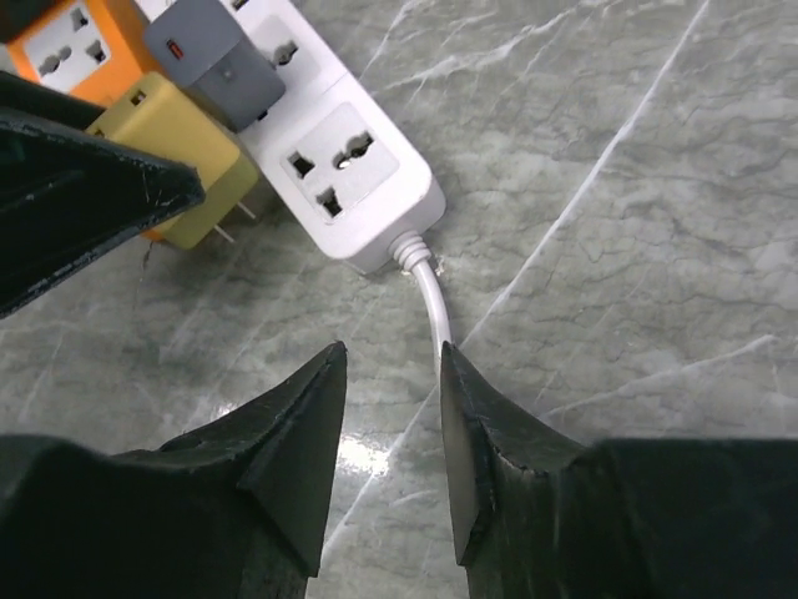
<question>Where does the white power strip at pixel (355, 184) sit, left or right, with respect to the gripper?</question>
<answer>Left, judging by the image.</answer>
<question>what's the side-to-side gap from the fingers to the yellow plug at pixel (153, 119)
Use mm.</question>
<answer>74 mm to the left, more or less.</answer>
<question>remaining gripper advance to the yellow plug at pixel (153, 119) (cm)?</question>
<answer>Estimated 5.8 cm.</answer>
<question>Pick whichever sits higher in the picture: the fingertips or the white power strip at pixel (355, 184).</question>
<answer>The white power strip at pixel (355, 184) is higher in the picture.</answer>
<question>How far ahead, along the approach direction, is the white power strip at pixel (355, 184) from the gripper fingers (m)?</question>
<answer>That'd be 0.061 m.</answer>
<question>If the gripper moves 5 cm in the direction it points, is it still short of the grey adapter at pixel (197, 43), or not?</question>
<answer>Yes</answer>
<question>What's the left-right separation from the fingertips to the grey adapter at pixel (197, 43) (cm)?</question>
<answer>I'd say 6.2 cm to the left.</answer>
